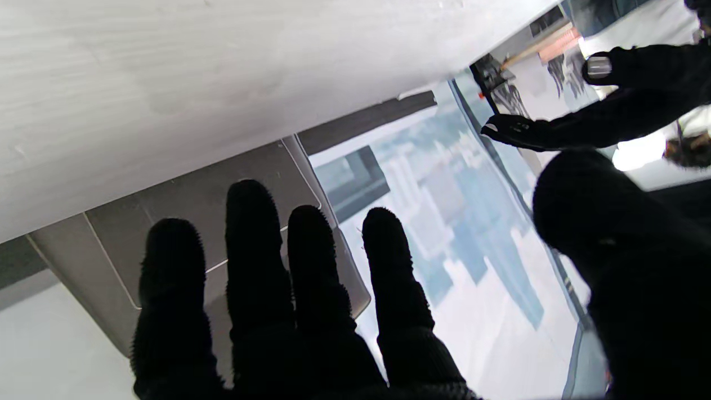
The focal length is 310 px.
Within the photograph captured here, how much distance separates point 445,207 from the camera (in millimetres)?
822

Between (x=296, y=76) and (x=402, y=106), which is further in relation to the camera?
(x=402, y=106)

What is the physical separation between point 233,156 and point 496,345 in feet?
2.531

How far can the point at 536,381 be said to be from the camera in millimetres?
841

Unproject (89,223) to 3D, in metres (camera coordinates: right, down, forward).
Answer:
(-0.350, 0.030, 0.395)

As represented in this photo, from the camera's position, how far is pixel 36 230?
14.40 inches

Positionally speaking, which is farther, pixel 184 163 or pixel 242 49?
pixel 184 163

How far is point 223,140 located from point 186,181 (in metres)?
0.116

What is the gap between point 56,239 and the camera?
0.374 metres

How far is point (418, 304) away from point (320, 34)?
259 millimetres

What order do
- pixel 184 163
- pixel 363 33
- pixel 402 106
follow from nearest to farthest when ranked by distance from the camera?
1. pixel 363 33
2. pixel 184 163
3. pixel 402 106

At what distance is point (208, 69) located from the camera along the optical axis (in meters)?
0.235

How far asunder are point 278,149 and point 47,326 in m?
0.401

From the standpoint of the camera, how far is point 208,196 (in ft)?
1.578

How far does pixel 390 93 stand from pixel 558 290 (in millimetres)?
862

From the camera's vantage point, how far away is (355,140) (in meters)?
0.715

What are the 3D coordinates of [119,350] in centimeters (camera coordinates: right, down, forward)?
(-30.0, 19.2, 38.2)

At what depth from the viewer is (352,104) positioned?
0.604 meters

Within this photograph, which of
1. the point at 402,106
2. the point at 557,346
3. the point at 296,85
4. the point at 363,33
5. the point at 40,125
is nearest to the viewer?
the point at 40,125

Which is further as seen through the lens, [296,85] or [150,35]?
[296,85]

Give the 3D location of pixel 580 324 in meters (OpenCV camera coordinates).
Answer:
(0.762, 0.424, 1.040)

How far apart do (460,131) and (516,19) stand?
0.337m

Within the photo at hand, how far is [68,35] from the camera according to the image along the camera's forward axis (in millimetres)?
145
